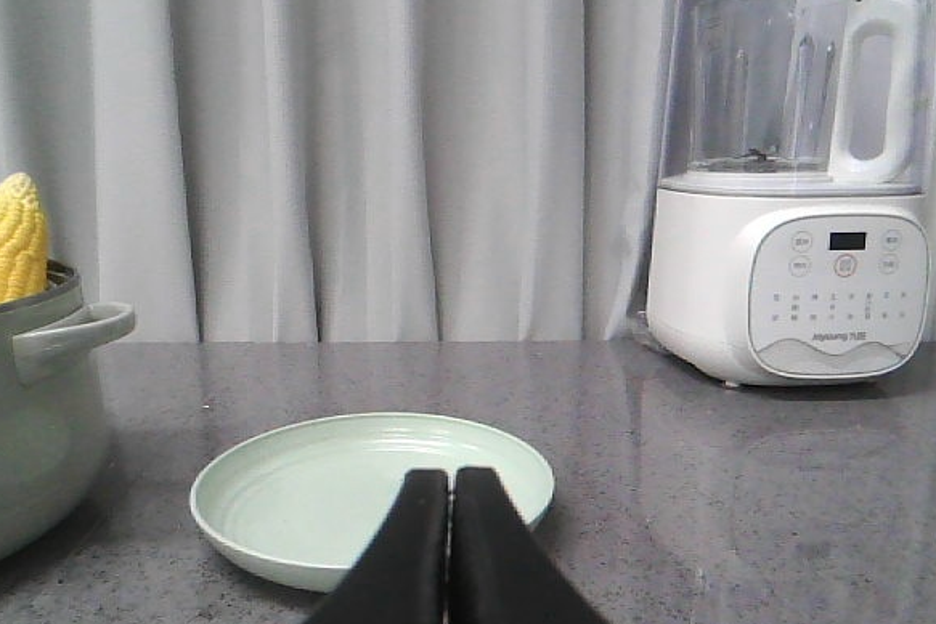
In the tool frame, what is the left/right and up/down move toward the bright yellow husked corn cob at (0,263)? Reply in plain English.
To line the gripper up with the bright yellow husked corn cob at (0,263) in its own frame, it should move 242 mm to the left and 53 mm down.
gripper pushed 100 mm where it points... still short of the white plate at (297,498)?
Yes.
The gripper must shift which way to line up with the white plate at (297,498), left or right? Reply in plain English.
From the hand's current position, the white plate at (297,498) is to the left.
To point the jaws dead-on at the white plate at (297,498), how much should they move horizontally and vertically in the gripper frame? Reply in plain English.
In the gripper frame, pointing the fingers straight at the white plate at (297,498) calls for a shift of 86 mm to the left and 186 mm down.
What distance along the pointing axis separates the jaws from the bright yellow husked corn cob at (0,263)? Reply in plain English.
Along the gripper's pointing direction, the bright yellow husked corn cob at (0,263) lies ahead of the fingertips by 321 mm.
